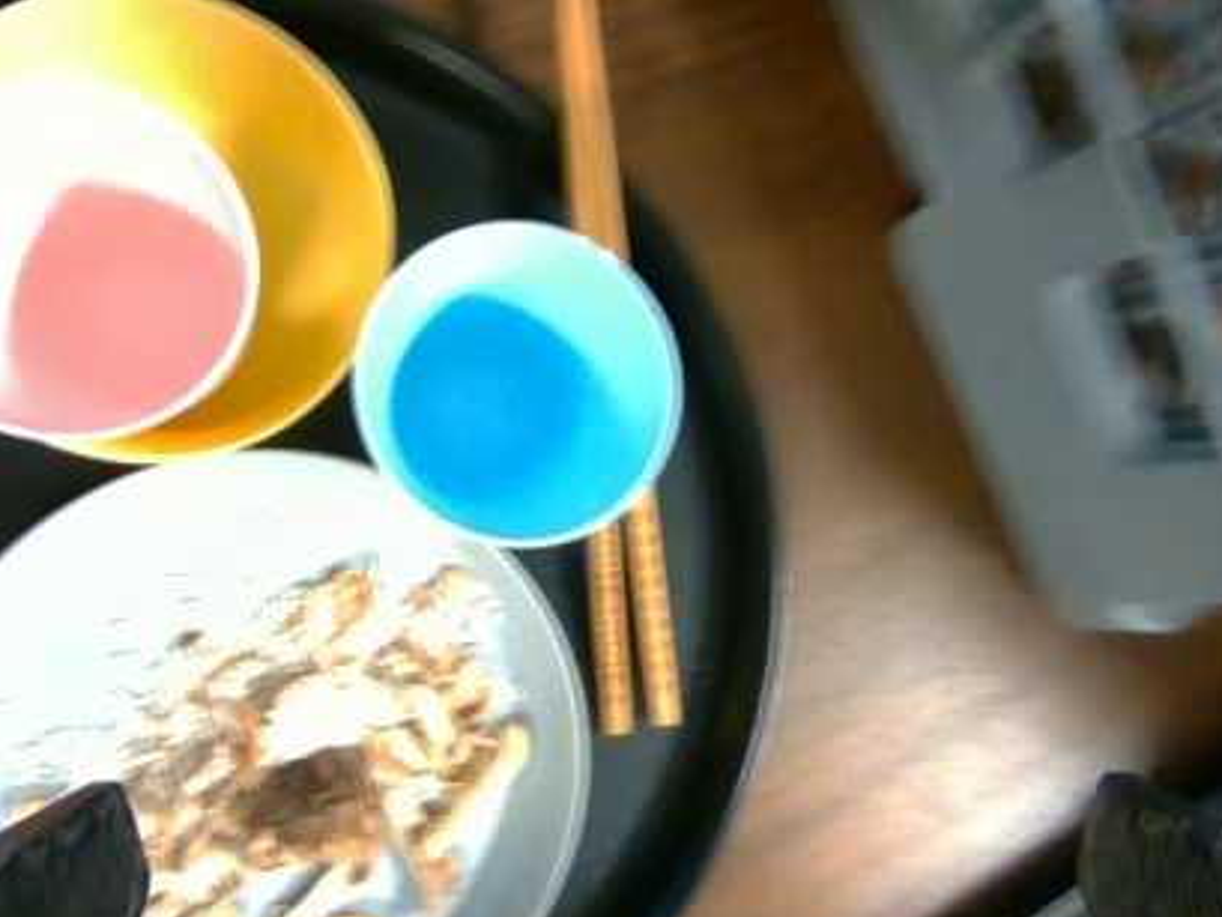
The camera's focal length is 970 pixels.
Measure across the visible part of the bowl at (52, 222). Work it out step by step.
Real span ≈ 7.5 cm
Edges: (40, 438), (66, 80)
Span in pixels = √((66 − 40)² + (438 − 80)²) = 359 px
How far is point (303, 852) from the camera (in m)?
0.26
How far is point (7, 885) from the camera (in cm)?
7.5
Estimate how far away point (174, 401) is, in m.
0.22
